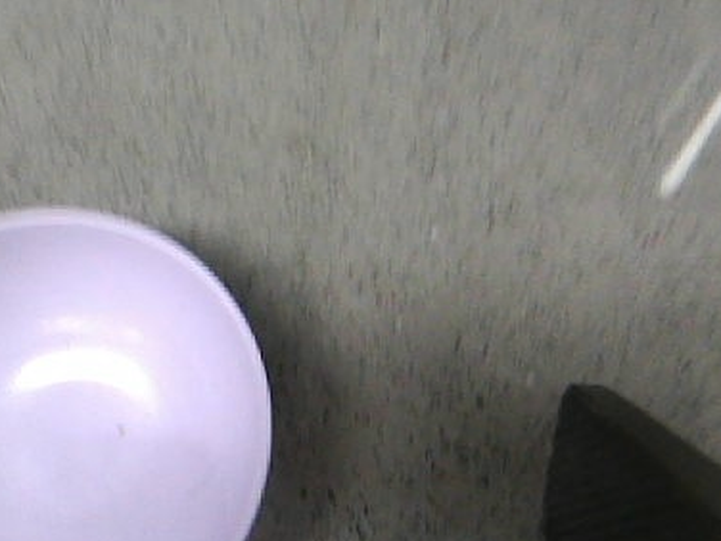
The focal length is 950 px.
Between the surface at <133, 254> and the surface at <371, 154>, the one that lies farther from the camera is the surface at <371, 154>.
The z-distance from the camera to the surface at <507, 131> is 370 millimeters.
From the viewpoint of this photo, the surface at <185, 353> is 304 millimeters away.
